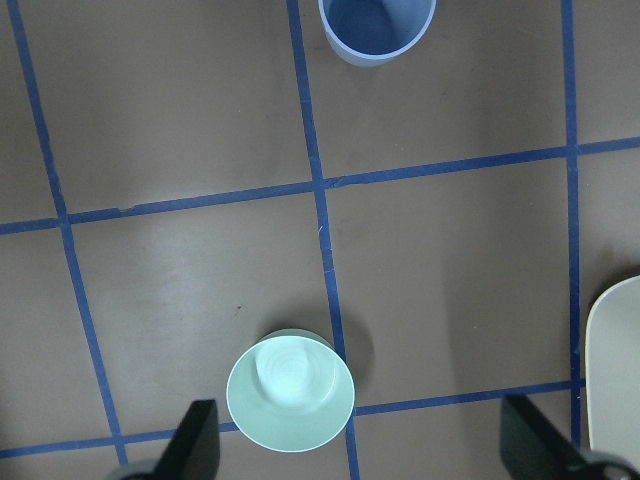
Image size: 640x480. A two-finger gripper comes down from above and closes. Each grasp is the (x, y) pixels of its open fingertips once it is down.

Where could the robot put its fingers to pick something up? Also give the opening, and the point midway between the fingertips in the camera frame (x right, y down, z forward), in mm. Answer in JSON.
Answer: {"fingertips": [[326, 386], [362, 390]], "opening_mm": 36, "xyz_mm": [22, 149, 465]}

